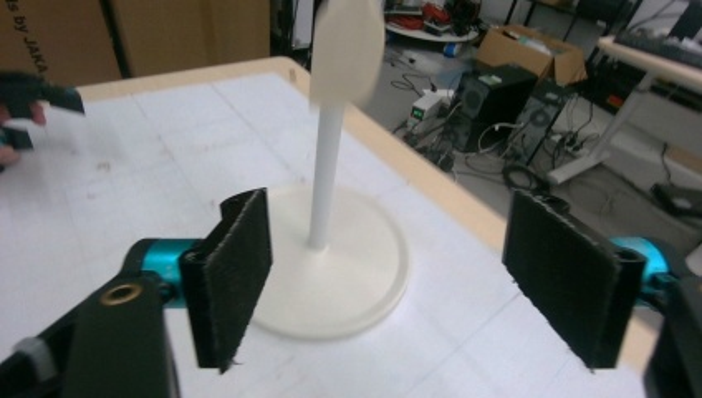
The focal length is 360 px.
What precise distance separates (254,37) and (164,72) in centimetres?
53.4

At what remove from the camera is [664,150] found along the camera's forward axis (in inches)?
81.17

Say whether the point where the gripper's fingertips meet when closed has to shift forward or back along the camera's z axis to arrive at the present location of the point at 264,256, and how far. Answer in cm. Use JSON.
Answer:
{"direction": "back", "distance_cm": 1.7}

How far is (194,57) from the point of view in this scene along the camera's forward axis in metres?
1.886

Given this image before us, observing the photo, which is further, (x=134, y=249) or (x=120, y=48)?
(x=120, y=48)

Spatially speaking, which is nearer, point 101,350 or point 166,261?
point 101,350

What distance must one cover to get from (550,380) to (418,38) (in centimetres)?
301.2

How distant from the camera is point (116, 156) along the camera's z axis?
0.474 metres

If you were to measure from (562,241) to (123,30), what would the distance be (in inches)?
79.11

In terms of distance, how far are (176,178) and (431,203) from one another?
33.4 centimetres

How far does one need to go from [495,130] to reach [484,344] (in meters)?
1.542

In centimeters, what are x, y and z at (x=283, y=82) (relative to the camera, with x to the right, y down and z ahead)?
(-12.9, -22.4, 69.4)

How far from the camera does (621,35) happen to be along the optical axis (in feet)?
4.145

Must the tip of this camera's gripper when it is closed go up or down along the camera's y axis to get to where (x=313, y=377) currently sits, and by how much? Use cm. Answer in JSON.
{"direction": "down", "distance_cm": 14.4}

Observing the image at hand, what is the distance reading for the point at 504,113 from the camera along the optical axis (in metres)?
1.712

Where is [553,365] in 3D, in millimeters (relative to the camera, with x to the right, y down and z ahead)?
(192, 158, 338)

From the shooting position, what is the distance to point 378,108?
2044 millimetres

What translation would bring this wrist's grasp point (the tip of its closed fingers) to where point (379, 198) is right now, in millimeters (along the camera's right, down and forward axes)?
(30, -7, 369)

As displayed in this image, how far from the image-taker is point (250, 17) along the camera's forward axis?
196.7 centimetres

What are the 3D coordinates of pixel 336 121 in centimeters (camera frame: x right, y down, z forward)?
(-1.1, -6.1, 28.7)

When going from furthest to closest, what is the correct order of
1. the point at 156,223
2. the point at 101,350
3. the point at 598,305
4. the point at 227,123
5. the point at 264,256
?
the point at 227,123, the point at 156,223, the point at 264,256, the point at 598,305, the point at 101,350

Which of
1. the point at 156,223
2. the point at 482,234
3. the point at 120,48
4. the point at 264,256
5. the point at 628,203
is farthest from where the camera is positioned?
the point at 120,48

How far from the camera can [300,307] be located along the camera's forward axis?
1.102ft

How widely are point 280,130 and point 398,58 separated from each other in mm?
2267

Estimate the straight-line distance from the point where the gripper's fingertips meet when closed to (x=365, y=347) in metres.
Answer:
0.251

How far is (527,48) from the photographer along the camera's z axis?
223.1 cm

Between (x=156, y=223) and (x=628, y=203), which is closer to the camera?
(x=156, y=223)
